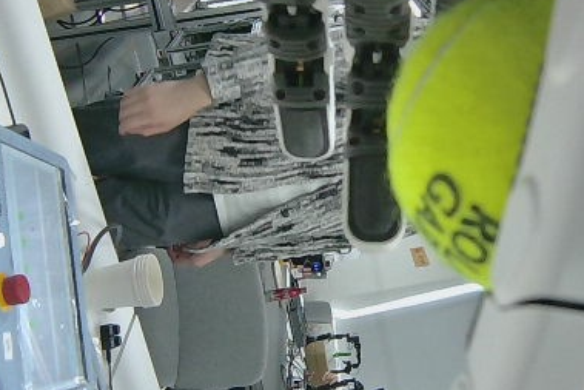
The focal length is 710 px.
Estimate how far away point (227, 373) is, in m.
2.081
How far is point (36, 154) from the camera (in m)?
0.819
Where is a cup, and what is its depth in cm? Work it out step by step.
Pixel: (128, 282)
Edge pixels: (118, 262), (129, 305)
Span in the image = √((129 - 118)² + (305 - 262)²) = 44 px
Actual span ≈ 6.8 cm
Distance = focal length · actual span / span in the image = 710 · 6.8 / 44 = 109.7 cm
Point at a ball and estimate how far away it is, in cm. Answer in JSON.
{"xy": [461, 104], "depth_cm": 9.5}
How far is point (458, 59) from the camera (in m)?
0.094
